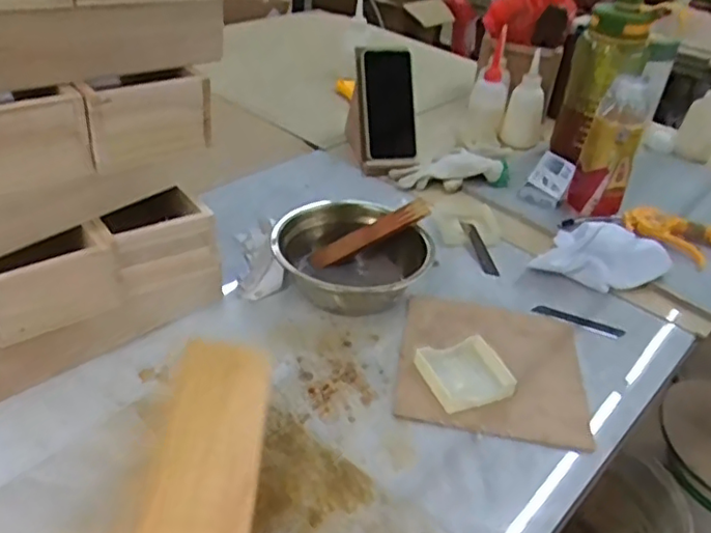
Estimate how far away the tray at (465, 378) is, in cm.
61.0
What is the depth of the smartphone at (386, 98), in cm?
97.8
